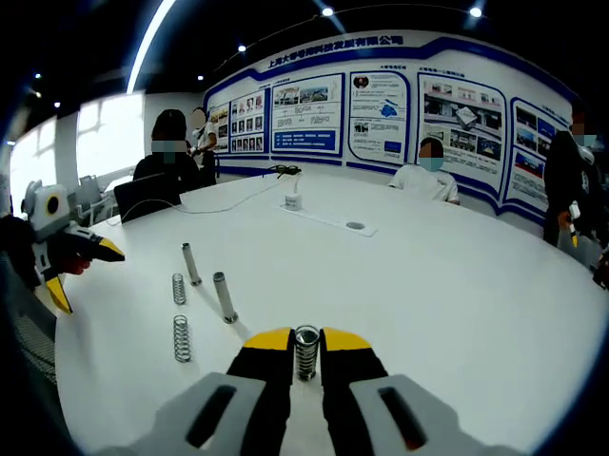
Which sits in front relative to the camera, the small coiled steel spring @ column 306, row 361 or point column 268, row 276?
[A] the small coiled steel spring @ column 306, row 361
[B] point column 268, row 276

[A]

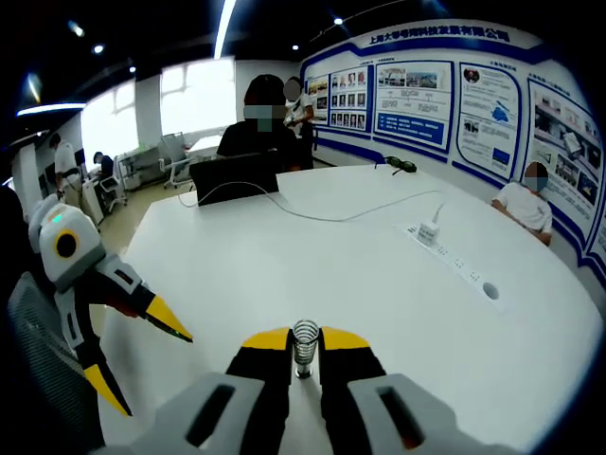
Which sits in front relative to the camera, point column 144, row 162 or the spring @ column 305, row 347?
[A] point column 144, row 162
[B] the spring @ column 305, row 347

[B]

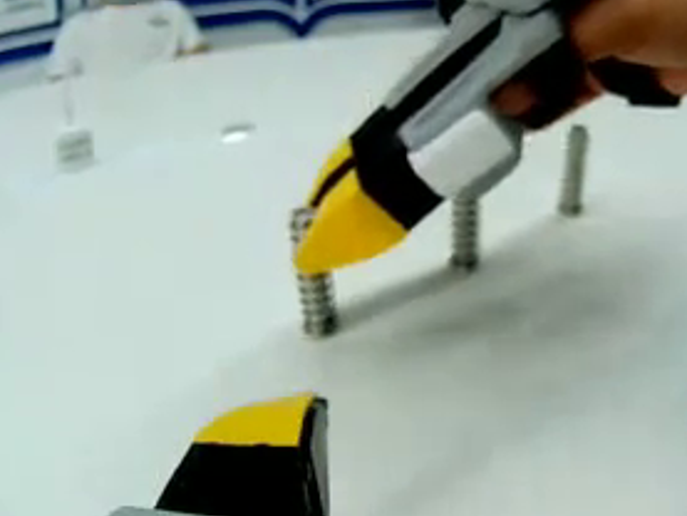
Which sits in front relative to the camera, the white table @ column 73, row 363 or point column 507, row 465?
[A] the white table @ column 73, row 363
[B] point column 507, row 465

[B]

